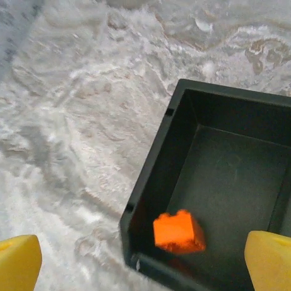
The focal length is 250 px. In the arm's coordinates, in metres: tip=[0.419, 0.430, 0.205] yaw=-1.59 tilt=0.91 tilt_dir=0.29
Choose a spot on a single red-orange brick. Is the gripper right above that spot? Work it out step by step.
Single red-orange brick: at (178, 232)
Spot straight below the gripper: (207, 251)
Gap right in the image ≈ -0.012 m
Gap up in the image ≈ 0.014 m
Image right, in the arm's axes = (cos(yaw), sin(yaw)) = (cos(-1.59), sin(-1.59)) = (-0.019, -1.000)
Image up, in the arm's axes = (-sin(yaw), cos(yaw)) = (1.000, -0.019)
Move = gap right · image right + gap up · image up = -0.012 · (-0.019, -1.000) + 0.014 · (1.000, -0.019) = (0.014, 0.012) m
Goal = tip + move = (0.419, 0.430) + (0.014, 0.012) = (0.433, 0.442) m
Length of the move = √(0.014² + 0.012²) = 0.018 m
Lined up (within 0.02 m)? 0.018 < 0.02, so yes
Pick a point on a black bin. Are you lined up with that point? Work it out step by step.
Black bin: at (152, 173)
Spot straight below the gripper: (207, 251)
Gap right in the image ≈ -0.029 m
Gap up in the image ≈ 0.061 m
Image right, in the arm's axes = (cos(yaw), sin(yaw)) = (cos(-1.59), sin(-1.59)) = (-0.019, -1.000)
Image up, in the arm's axes = (-sin(yaw), cos(yaw)) = (1.000, -0.019)
Move = gap right · image right + gap up · image up = -0.029 · (-0.019, -1.000) + 0.061 · (1.000, -0.019) = (0.062, 0.028) m
Goal = tip + move = (0.419, 0.430) + (0.062, 0.028) = (0.481, 0.458) m
Length of the move = √(0.062² + 0.028²) = 0.068 m
Lined up (within 0.02 m)? 0.068 ≥ 0.02, so no
